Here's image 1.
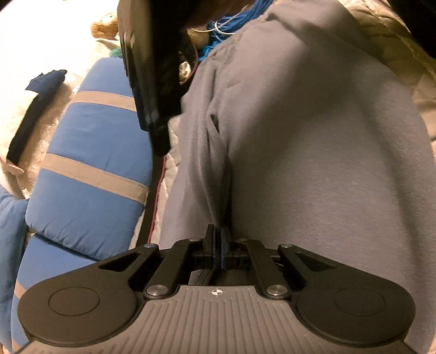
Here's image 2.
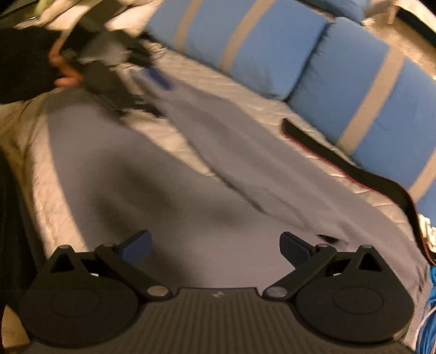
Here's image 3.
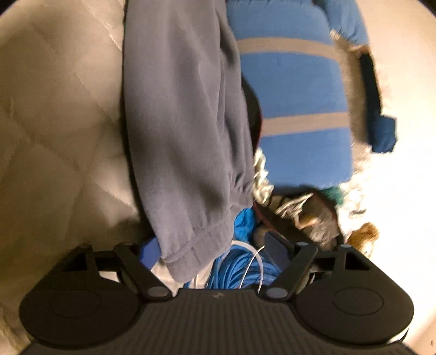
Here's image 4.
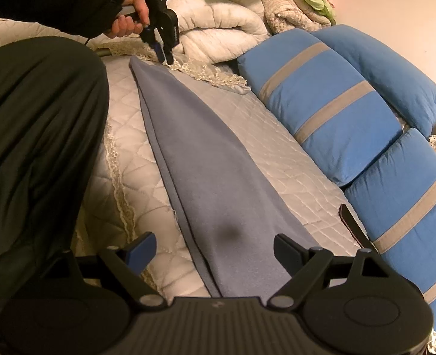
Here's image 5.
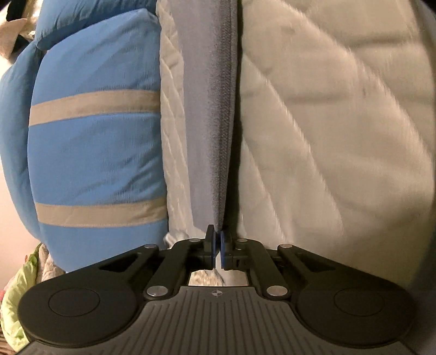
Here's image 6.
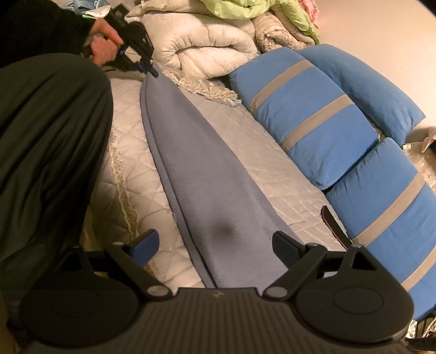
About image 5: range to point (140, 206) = 0.373 m
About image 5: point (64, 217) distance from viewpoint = 0.340 m
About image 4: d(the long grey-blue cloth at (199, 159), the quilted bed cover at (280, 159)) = 0.267 m
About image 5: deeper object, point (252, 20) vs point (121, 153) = Point (121, 153)
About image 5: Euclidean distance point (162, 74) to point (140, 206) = 0.242 m
